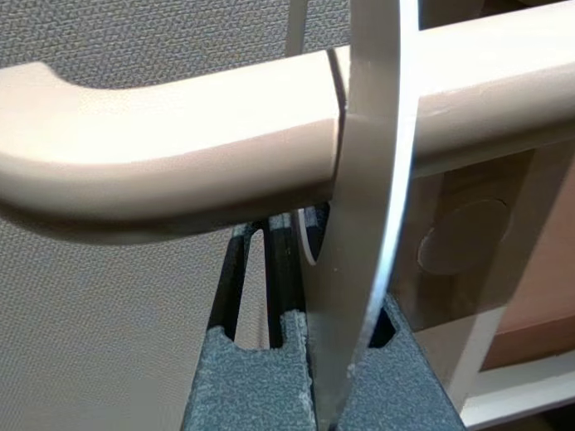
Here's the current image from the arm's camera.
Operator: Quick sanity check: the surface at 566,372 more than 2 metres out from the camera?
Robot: no
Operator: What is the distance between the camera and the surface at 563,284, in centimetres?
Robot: 68.1 centimetres
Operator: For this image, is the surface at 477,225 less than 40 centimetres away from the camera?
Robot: yes
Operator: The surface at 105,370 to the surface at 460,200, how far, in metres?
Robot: 0.145 metres
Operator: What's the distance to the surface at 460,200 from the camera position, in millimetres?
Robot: 173 millimetres
